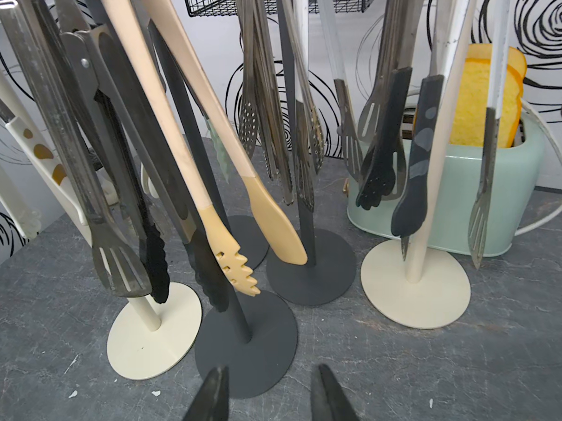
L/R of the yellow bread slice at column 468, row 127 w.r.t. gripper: right
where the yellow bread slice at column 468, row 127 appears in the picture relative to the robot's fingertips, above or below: above
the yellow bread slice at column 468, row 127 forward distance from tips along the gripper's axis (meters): 0.31
